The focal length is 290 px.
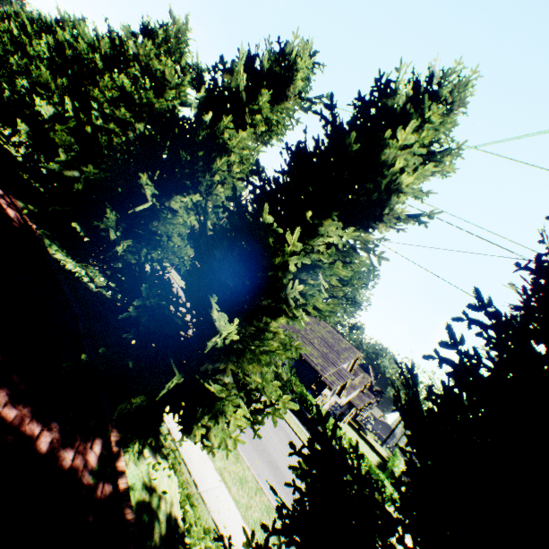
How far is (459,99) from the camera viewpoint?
7297 mm

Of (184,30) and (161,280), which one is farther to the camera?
(184,30)

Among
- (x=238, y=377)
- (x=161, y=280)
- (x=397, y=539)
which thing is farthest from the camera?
(x=238, y=377)

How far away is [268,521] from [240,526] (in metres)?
1.39

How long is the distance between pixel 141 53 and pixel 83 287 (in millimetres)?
14899

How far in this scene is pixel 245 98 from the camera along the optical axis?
912 centimetres

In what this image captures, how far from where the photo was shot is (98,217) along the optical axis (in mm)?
8127

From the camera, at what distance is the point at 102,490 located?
3932 mm

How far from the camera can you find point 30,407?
3.89 metres

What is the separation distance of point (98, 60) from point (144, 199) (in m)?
17.1

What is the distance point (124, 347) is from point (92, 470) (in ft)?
6.09

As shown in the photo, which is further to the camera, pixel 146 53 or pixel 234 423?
pixel 146 53

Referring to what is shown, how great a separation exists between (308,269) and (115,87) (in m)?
16.6

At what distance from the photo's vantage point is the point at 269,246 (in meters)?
5.49

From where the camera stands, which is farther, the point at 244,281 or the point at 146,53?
the point at 146,53

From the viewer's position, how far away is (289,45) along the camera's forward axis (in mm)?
9084

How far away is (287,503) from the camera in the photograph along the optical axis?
9503mm

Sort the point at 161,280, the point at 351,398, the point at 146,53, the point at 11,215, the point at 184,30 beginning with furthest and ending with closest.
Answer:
the point at 351,398 → the point at 184,30 → the point at 146,53 → the point at 11,215 → the point at 161,280

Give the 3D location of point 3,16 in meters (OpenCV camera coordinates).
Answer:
(-50.54, -48.04, 54.68)

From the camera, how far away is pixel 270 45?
358 inches

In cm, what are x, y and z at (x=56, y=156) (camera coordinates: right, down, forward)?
(-877, -476, 1173)

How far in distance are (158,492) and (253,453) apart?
6.62 m

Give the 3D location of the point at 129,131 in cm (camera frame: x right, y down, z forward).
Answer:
(-650, -642, 1303)
